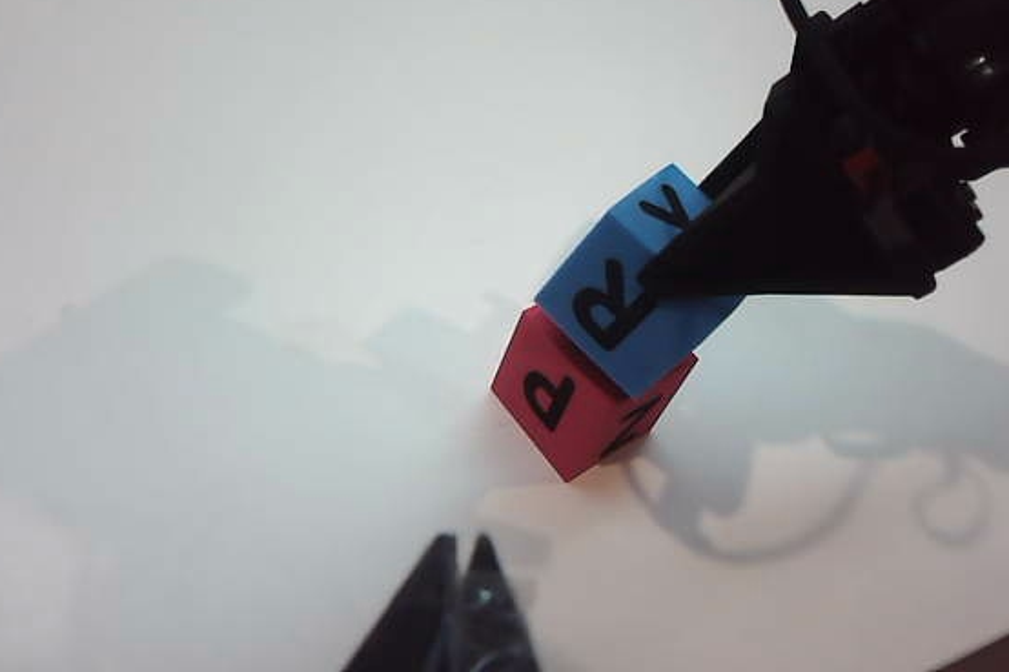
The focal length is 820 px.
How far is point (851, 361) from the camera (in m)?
0.432
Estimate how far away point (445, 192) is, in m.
0.438
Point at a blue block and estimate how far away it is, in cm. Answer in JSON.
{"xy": [634, 336], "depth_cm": 28.4}
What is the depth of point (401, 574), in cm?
28.5
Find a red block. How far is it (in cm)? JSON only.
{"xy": [561, 399], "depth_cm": 31.6}
